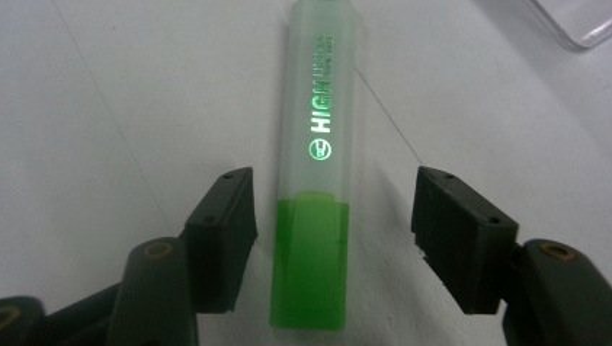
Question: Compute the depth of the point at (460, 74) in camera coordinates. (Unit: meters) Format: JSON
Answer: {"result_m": 0.129}

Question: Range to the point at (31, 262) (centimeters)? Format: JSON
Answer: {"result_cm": 10.8}

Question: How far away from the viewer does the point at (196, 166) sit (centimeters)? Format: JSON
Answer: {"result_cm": 11.7}

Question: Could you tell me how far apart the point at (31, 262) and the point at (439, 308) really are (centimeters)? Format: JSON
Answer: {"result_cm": 14.3}

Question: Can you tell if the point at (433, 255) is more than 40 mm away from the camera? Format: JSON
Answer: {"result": true}

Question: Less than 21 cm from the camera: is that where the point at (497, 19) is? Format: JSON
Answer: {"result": true}

